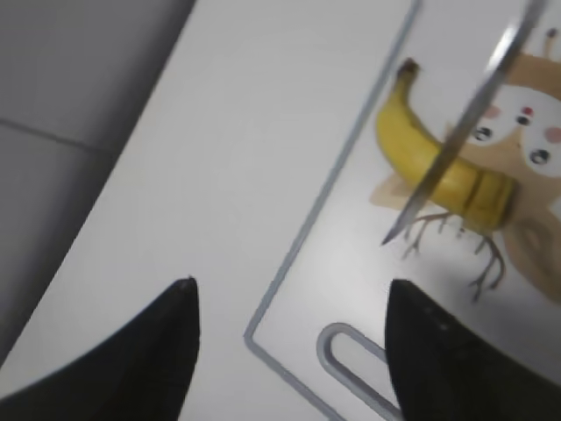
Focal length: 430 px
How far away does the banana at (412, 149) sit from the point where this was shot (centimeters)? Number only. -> 29.1
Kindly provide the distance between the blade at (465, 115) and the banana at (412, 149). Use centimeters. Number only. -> 5.4
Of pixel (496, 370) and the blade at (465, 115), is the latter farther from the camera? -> Yes
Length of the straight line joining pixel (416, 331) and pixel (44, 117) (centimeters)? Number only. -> 40.4
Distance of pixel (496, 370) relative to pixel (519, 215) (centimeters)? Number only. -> 24.7
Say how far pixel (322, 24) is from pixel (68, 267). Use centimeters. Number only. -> 34.7
